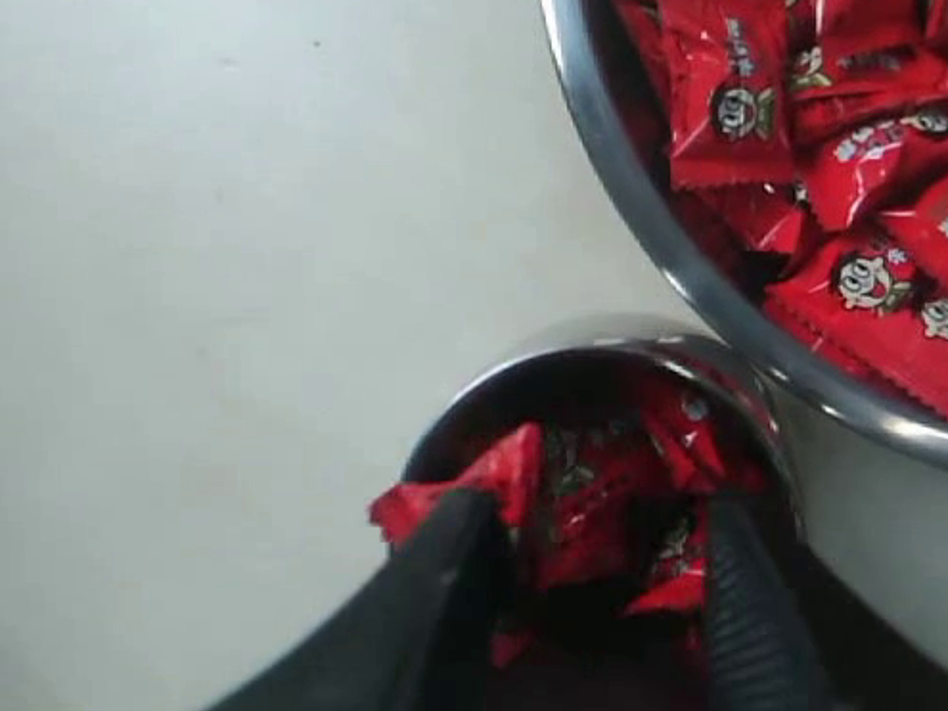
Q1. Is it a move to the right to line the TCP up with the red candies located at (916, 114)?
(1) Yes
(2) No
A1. (1)

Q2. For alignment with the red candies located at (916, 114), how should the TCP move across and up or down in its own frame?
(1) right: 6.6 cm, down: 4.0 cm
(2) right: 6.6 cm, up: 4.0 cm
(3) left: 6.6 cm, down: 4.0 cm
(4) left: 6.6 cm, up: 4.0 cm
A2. (2)

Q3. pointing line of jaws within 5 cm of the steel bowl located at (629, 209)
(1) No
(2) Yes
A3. (2)

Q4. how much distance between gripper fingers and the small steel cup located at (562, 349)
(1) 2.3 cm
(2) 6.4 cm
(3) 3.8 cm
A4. (3)

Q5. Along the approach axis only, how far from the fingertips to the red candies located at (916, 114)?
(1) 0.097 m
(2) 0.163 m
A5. (1)

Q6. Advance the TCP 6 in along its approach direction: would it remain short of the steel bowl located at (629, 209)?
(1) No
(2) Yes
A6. (1)

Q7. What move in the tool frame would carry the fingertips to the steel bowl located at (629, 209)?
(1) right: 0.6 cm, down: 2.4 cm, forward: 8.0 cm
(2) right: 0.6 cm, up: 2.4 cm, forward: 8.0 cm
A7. (2)

